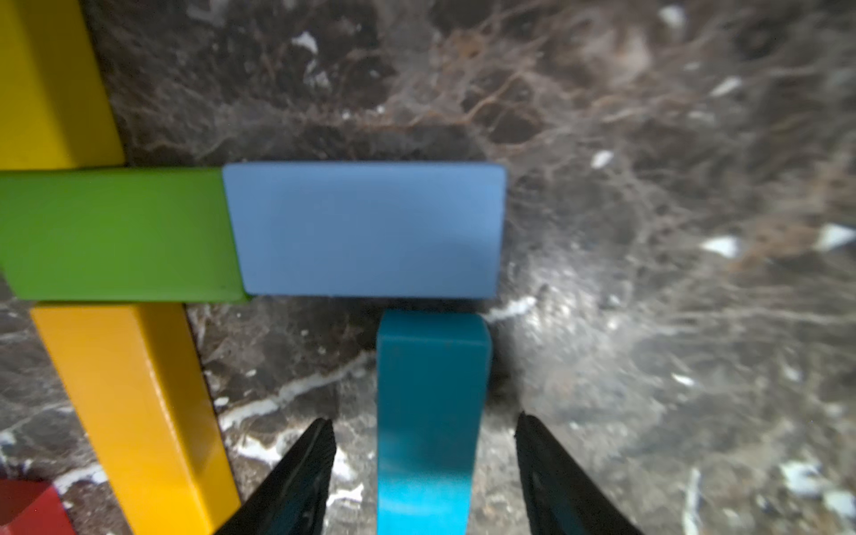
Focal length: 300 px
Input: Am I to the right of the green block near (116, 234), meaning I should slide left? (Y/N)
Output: Y
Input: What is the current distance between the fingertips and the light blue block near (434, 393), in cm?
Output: 2.6 cm
